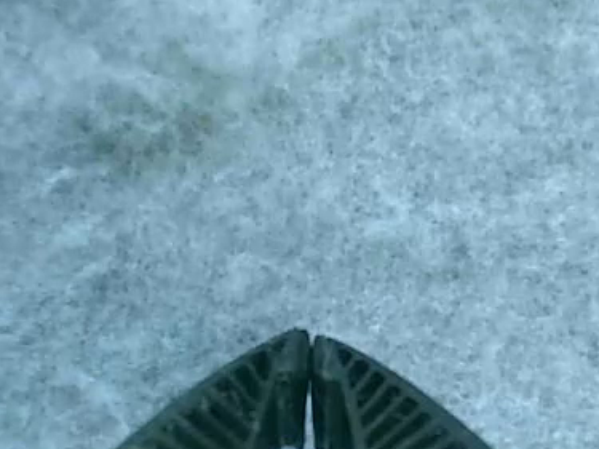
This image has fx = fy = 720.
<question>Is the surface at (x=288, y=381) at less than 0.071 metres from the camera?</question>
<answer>No</answer>
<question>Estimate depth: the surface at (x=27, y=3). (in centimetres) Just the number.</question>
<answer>15.1</answer>
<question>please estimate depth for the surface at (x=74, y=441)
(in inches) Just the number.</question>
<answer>5.4</answer>
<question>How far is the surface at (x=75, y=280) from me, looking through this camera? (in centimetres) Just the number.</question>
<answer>14.2</answer>
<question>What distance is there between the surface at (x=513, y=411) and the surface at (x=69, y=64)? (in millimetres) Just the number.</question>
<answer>110</answer>
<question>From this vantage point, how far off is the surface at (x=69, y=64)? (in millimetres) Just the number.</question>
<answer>149</answer>
